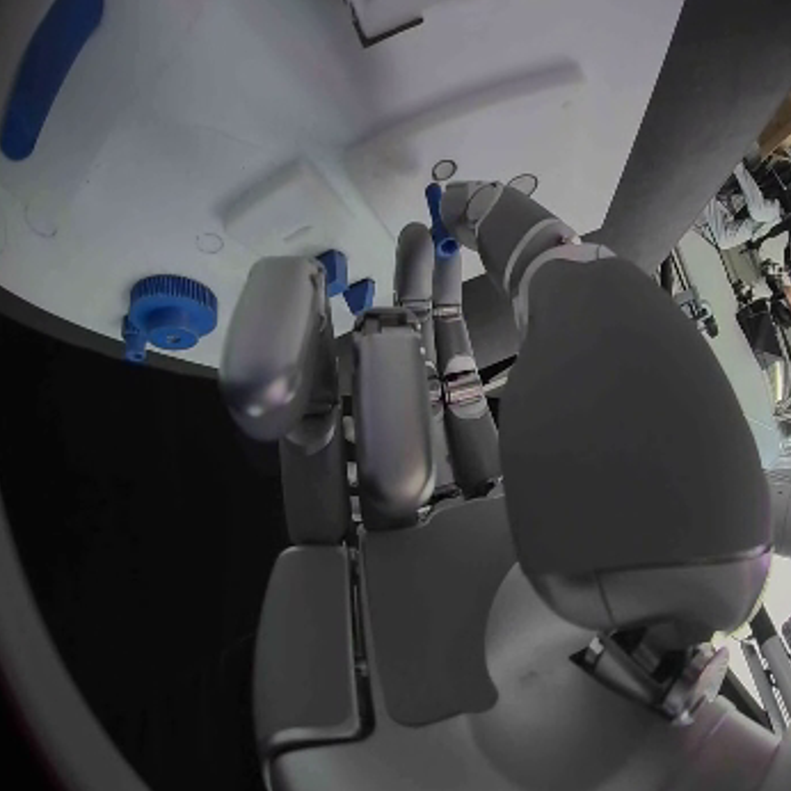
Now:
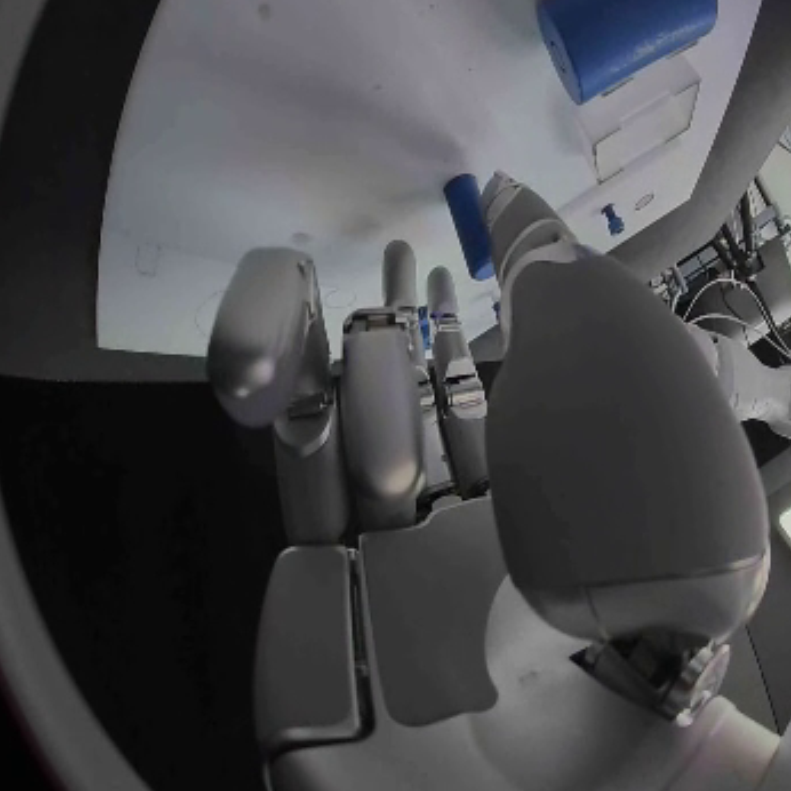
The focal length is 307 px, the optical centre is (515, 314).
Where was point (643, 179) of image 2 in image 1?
[511, 129]
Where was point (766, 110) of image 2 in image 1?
[718, 123]
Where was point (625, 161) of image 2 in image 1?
[433, 7]
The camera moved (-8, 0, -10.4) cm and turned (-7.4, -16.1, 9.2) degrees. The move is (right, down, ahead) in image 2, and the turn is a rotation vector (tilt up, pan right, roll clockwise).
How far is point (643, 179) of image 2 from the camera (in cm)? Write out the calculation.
In image 1: (511, 129)
Lens distortion: too large to triangulate
Estimated depth ~ 22.3 cm
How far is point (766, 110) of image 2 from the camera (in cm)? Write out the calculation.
In image 1: (718, 123)
Lens distortion: too large to triangulate
Estimated depth ~ 23.3 cm
